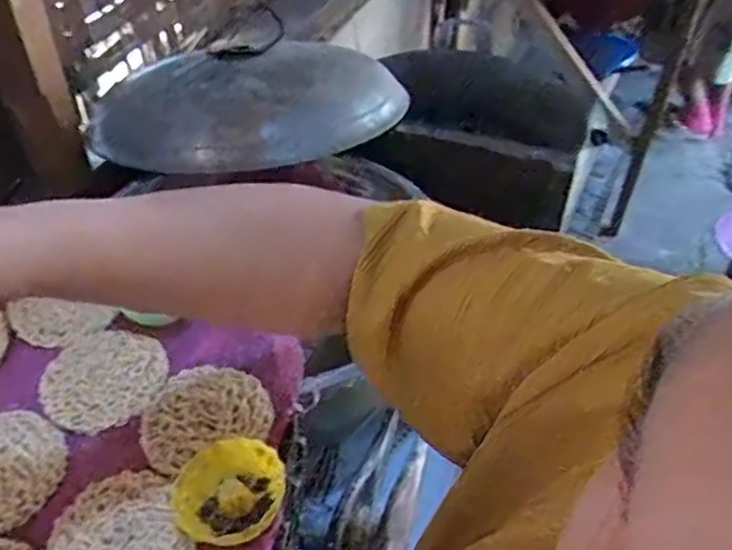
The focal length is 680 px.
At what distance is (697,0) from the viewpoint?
5.007 ft

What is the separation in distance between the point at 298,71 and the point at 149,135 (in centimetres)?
22.7

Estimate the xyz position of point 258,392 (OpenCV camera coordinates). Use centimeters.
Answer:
(-7.0, 7.7, 44.3)

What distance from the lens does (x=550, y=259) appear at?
12.25 inches

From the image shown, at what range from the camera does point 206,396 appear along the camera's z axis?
44.1cm

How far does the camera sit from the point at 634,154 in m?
1.72

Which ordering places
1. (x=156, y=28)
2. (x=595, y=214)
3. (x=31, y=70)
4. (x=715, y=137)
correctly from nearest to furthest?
(x=31, y=70) < (x=156, y=28) < (x=595, y=214) < (x=715, y=137)

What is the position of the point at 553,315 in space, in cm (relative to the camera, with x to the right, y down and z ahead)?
(7.8, 1.7, 28.4)

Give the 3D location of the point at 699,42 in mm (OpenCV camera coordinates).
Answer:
(832, -581, 1694)

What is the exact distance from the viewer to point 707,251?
1893 millimetres

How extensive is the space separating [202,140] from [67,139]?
177 millimetres

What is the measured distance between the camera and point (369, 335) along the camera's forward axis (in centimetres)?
34.6

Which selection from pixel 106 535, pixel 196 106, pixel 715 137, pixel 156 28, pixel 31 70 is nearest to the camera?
pixel 106 535

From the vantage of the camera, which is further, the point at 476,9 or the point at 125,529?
the point at 476,9

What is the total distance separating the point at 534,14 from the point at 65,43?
1.28 m

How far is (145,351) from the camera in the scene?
470mm

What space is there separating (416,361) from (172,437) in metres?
0.18

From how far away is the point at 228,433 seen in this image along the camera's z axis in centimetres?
42.3

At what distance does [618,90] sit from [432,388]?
1.79 m

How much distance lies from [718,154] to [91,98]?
1.99 metres

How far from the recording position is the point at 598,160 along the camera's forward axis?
1566mm

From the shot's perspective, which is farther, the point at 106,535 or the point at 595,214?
the point at 595,214

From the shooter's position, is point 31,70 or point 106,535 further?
point 31,70
